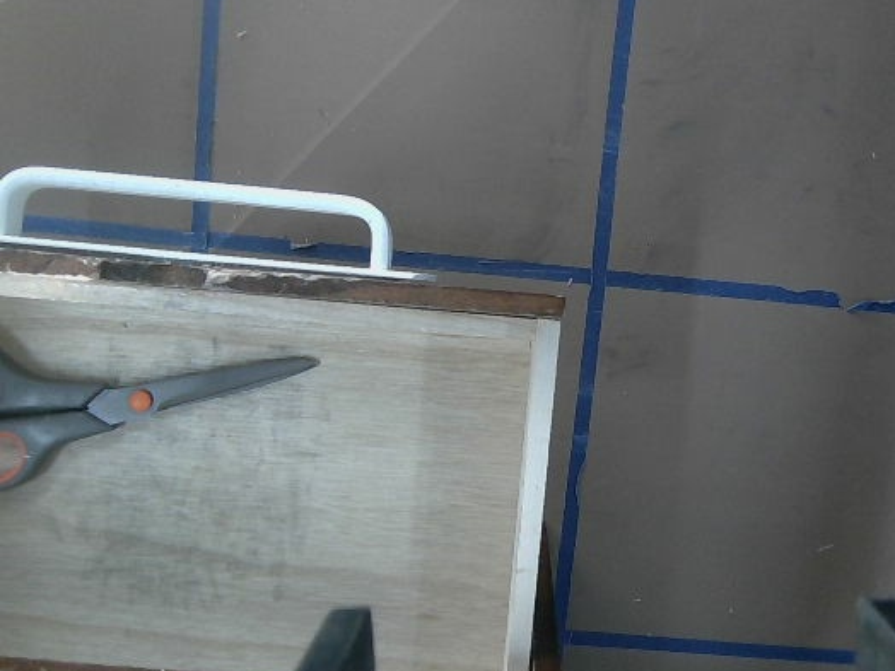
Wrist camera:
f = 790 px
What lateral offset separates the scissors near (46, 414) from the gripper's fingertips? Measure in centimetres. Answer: 23.9cm left.
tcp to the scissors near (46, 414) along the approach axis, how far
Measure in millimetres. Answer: 195mm.
